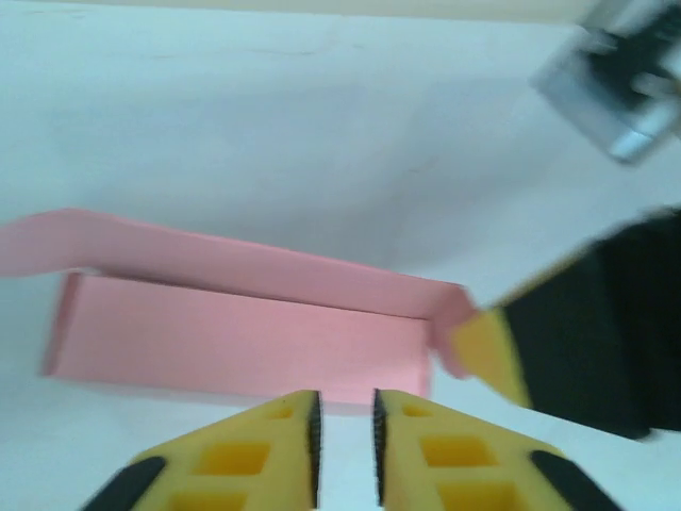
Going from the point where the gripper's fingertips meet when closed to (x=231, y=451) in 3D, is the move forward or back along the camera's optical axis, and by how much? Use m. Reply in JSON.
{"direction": "back", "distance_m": 0.023}

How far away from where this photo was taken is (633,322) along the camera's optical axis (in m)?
0.116

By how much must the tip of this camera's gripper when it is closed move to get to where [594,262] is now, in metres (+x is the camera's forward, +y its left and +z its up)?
(0.025, -0.071, 0.033)

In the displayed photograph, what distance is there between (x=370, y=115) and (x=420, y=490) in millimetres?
397

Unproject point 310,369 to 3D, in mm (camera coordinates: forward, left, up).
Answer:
(175, 13, -48)

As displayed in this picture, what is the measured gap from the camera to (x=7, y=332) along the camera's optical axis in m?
0.236

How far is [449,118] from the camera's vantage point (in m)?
0.448

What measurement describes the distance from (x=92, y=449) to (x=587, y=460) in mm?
325

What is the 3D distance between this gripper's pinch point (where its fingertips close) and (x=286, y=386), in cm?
8.3

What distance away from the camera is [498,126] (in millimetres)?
467

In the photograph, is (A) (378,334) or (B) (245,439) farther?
(A) (378,334)

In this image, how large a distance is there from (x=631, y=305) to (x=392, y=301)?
0.088 metres

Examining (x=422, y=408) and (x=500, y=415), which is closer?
(x=422, y=408)

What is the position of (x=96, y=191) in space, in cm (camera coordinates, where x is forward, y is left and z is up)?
(29.2, 17.2, 4.5)

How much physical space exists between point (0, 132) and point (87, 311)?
22.6cm

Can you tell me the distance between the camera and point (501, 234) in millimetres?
386

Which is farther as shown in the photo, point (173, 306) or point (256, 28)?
point (256, 28)

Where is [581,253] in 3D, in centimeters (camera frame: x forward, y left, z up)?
(12.2, -7.1, 0.0)

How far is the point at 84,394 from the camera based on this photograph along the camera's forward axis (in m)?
0.232

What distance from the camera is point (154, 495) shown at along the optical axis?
54 millimetres

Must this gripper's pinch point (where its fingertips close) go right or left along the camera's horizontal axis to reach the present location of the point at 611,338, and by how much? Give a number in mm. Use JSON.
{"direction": "right", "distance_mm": 76}

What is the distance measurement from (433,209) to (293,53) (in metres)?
0.216

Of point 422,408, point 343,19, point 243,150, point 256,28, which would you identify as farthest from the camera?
point 343,19

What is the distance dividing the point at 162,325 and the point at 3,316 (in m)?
0.146

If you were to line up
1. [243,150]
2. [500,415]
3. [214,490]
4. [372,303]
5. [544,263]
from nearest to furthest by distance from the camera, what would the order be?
1. [214,490]
2. [372,303]
3. [500,415]
4. [243,150]
5. [544,263]

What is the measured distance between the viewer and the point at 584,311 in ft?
0.404

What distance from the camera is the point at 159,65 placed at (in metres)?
0.365
